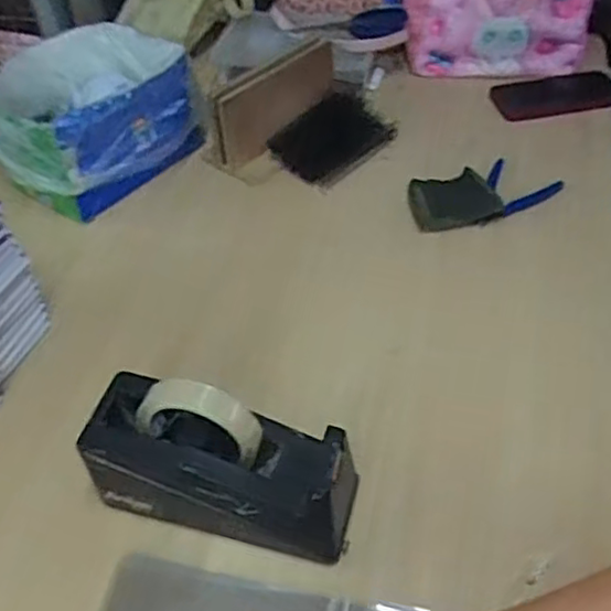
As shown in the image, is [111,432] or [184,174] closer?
[111,432]

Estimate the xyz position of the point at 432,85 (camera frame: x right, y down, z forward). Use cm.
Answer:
(20.0, -34.7, 112.2)

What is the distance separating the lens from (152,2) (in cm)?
110.9

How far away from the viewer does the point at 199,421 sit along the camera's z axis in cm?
53.5

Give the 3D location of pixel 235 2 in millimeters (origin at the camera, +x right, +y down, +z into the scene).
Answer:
(-114, -493, 1146)

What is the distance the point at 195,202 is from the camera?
35.27 inches

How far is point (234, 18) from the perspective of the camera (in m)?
1.133

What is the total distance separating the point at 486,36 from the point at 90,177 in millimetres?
637

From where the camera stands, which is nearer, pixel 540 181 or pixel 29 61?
pixel 29 61

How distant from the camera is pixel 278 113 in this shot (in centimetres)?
99.1

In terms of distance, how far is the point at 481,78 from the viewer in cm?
115.2

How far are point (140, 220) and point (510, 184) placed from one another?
700 millimetres

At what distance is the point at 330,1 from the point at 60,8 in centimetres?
52.4

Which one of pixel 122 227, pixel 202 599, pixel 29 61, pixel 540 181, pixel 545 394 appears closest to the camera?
pixel 202 599

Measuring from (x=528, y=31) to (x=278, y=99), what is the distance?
0.408 meters

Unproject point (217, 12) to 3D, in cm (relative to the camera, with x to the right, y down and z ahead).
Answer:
(-14.7, -48.9, 117.4)

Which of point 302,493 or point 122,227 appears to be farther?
point 122,227

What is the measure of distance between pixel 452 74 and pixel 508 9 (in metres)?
0.136

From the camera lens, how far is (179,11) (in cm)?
111.8

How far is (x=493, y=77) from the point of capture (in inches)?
45.24

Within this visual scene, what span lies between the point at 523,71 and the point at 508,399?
2.083 ft

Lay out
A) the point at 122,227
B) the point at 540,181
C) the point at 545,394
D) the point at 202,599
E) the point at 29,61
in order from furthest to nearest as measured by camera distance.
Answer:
the point at 540,181, the point at 29,61, the point at 122,227, the point at 545,394, the point at 202,599

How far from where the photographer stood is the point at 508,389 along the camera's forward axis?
741mm
